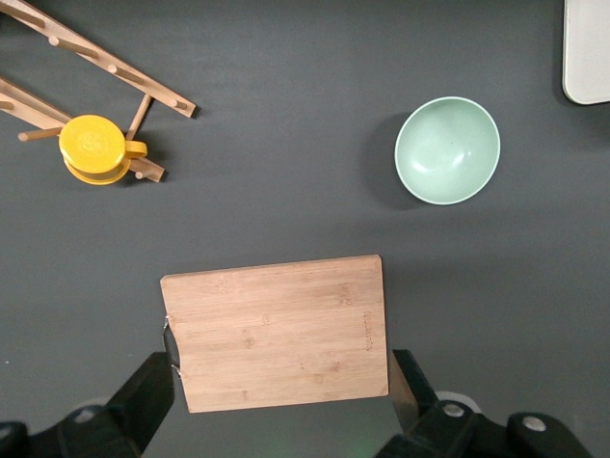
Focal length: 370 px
What is the depth value of pixel (178, 125)? Roughly is fine.
Pixel (178, 125) sits about 519 mm away.

How far is pixel (456, 129) from me, looking through this camera? Roughly is fine.
Pixel (456, 129) sits about 502 mm away.

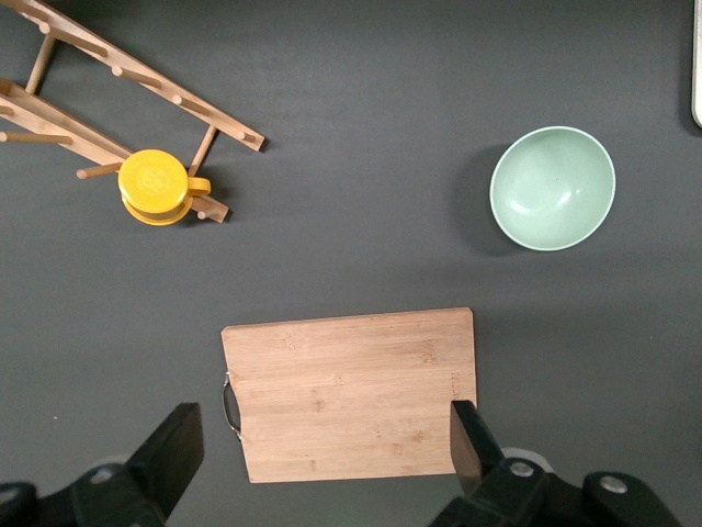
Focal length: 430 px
What is the depth value of pixel (192, 325)? Roughly is fine.
Pixel (192, 325) sits about 583 mm away.

How far is pixel (318, 100) from me, looking through this camera? Roughly is fine.
Pixel (318, 100) sits about 509 mm away.

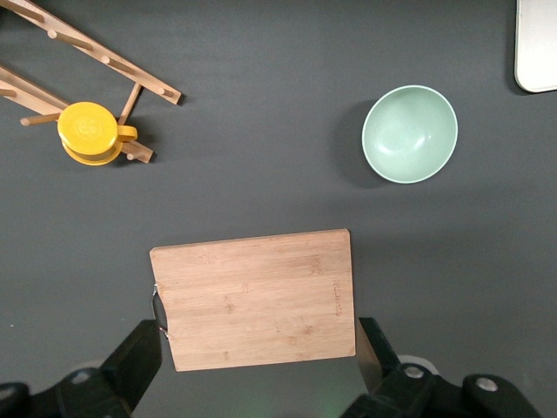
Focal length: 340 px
What is the depth value of pixel (353, 327)? Roughly is fine.
Pixel (353, 327) sits about 593 mm away.

How far is pixel (439, 16) from me, looking through this camera? Roughly is fine.
Pixel (439, 16) sits about 483 mm away.

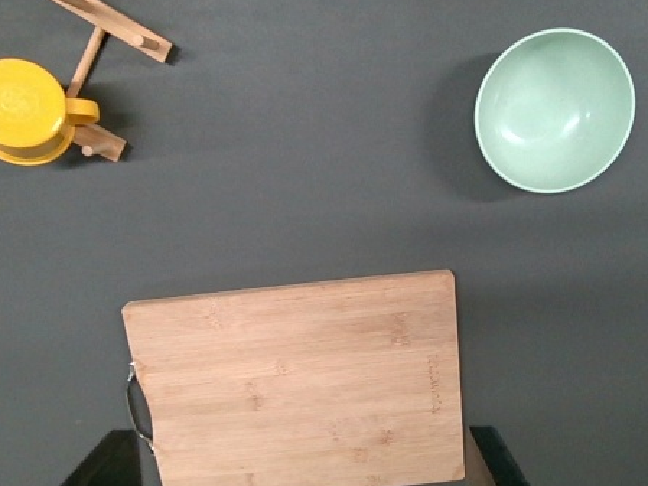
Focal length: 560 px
What is the depth value of pixel (77, 326)? Roughly is fine.
Pixel (77, 326) sits about 581 mm away.

How far is pixel (448, 270) from me, looking through this camera? Roughly is fine.
Pixel (448, 270) sits about 549 mm away.

